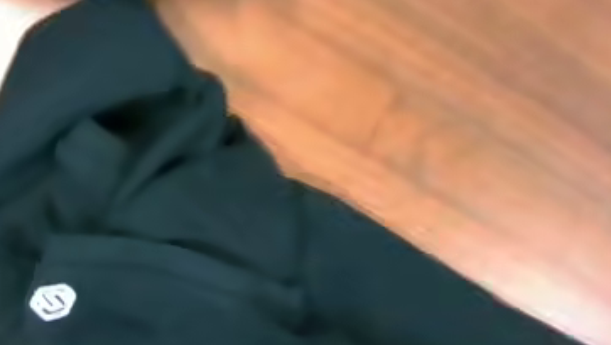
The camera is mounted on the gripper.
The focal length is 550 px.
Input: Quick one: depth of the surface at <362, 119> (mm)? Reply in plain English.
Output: It's roughly 362 millimetres from the lens.
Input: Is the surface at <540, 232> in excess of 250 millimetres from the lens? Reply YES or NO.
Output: YES
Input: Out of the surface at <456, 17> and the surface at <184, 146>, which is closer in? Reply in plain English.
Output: That would be the surface at <184, 146>.
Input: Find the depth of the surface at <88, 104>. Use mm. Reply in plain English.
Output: Maybe 268 millimetres.
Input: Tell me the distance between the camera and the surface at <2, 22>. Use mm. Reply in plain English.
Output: Its depth is about 293 millimetres.
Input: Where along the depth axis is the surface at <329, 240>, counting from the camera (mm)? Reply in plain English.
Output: That's 343 millimetres.
